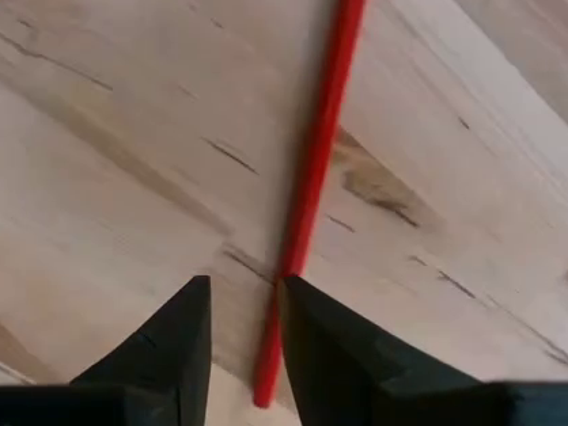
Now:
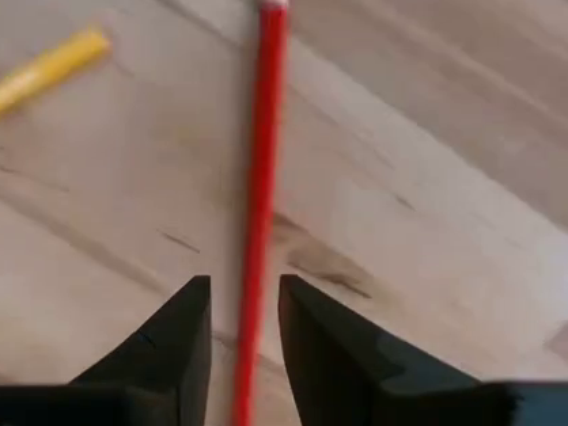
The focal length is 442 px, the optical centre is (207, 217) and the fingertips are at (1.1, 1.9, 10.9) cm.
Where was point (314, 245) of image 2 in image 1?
[371, 167]
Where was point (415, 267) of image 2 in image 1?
[464, 194]
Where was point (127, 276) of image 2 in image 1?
[166, 196]
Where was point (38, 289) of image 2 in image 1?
[54, 212]
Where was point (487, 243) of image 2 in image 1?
[533, 172]
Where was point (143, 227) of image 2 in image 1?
[194, 136]
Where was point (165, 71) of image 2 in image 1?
out of view
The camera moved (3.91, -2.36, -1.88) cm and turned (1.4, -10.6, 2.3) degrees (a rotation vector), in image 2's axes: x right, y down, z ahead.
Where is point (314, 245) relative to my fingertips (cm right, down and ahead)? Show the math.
In image 1: (371, 167)
Lens distortion: small
With the camera's turn undone = (371, 167) rotated by (-1.4, 10.6, -2.3) degrees = (469, 165)
Disparity in x = 469 - 314 = 155 px
Pixels from centre = 469 - 207 = 262 px
Depth = (focal length * move right - pixels from centre * move ahead) / disparity = (442 * 3.91 - 262 * (-1.88)) / 155 = (1728.22 - (-492.56)) / 155 = 2220.78 / 155 = 14.3 cm
Right of the camera = (x - centre x) * depth / focal length = (314 - 207) * 14.3 / 442 = 3.5 cm
Down from the camera = (y - centre y) * depth / focal length = (245 - 217) * 14.3 / 442 = 0.9 cm
From the fingertips = (right, down, depth) - fingertips = (3.5, 0.9, 14.3) - (1.1, 1.9, 10.9) = (2.4, -1.0, 3.4) cm
Between the fingers? no
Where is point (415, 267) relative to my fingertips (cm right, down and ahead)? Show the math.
In image 1: (464, 194)
Lens distortion: small
With the camera's turn undone = (464, 194) rotated by (-1.4, 10.6, -2.3) degrees = (587, 189)
Disparity in x = 587 - 415 = 172 px
Pixels from centre = 587 - 207 = 380 px
Depth = (focal length * move right - pixels from centre * move ahead) / disparity = (442 * 3.91 - 380 * (-1.88)) / 172 = (1728.22 - (-714.4)) / 172 = 2442.62 / 172 = 14.2 cm
Right of the camera = (x - centre x) * depth / focal length = (415 - 207) * 14.2 / 442 = 6.7 cm
Down from the camera = (y - centre y) * depth / focal length = (267 - 217) * 14.2 / 442 = 1.6 cm
From the fingertips = (right, down, depth) - fingertips = (6.7, 1.6, 14.2) - (1.1, 1.9, 10.9) = (5.6, -0.3, 3.3) cm
Between the fingers? no
